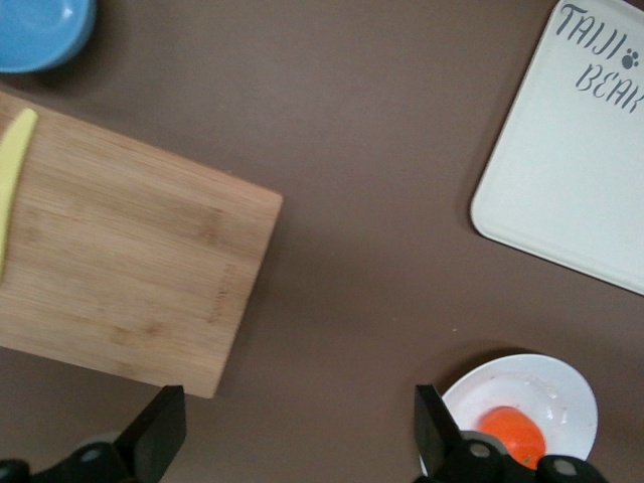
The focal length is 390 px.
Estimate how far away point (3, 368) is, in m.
0.401
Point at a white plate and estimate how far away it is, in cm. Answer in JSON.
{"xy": [537, 384], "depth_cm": 47.8}
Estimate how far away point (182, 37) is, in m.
0.358
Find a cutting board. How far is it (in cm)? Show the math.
Location: (137, 246)
Endpoints: (11, 222), (245, 305)
Apparent span = √((245 - 11)² + (305 - 222)²) = 248 px
Actual span ≈ 23.0 cm
Distance from the camera = focal length · actual span / apparent span = 390 · 23.0 / 248 = 36.2 cm
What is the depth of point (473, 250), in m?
0.439
